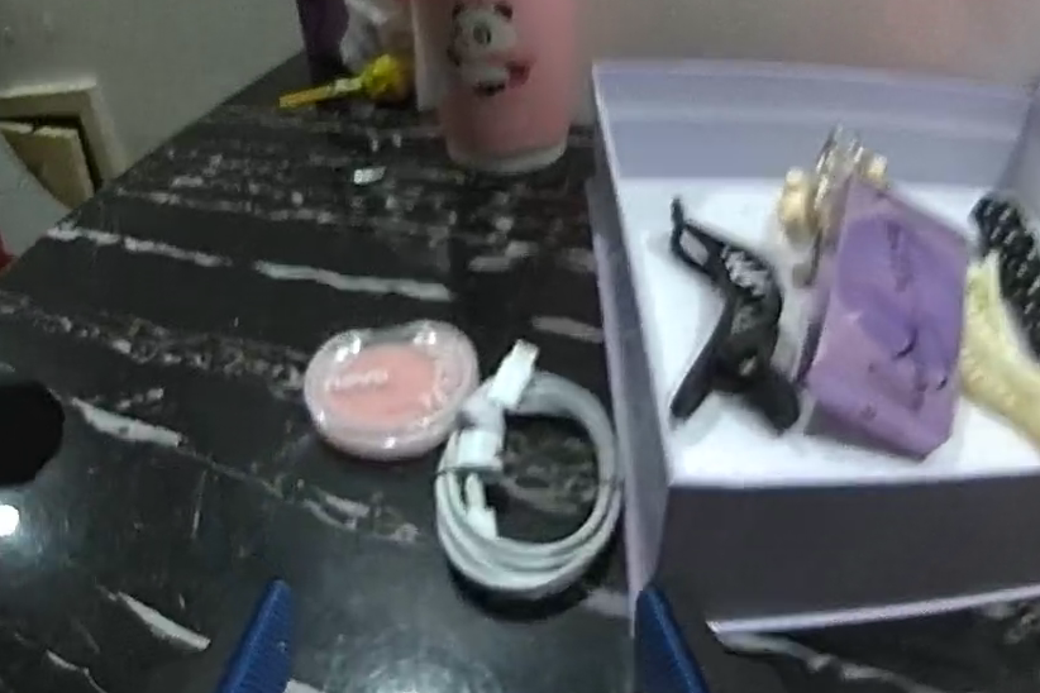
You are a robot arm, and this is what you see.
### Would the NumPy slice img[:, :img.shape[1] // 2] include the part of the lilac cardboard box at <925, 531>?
no

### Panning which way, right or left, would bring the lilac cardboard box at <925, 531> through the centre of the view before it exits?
right

